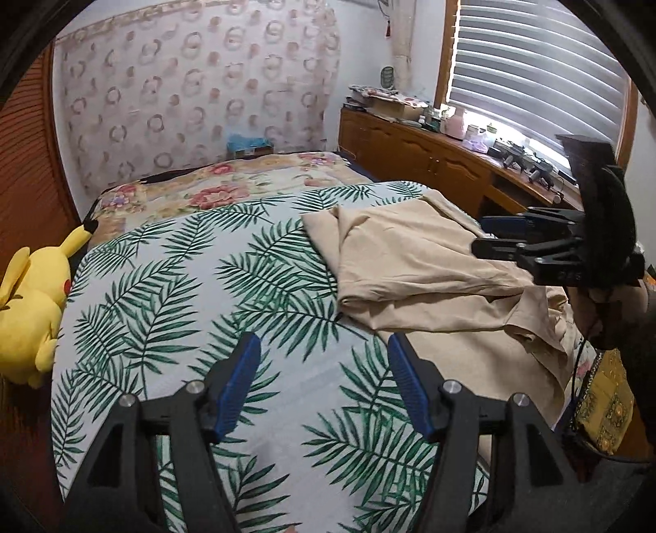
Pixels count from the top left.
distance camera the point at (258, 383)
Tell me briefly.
In camera coordinates, the point at (258, 383) has a depth of 183 millimetres.
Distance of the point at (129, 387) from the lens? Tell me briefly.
The range from the camera to the point at (129, 387) is 154 millimetres.
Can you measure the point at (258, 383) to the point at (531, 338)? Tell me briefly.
distance from the point at (258, 383) to the point at (531, 338) is roughly 282 millimetres
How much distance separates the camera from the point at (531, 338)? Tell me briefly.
The point at (531, 338) has a depth from the camera of 203 millimetres.
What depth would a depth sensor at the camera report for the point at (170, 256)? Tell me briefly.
The range from the camera to the point at (170, 256) is 280 millimetres.
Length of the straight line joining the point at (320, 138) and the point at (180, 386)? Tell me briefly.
Measured in 3D, the distance from the point at (320, 138) to the point at (180, 386) is 2313 millimetres.
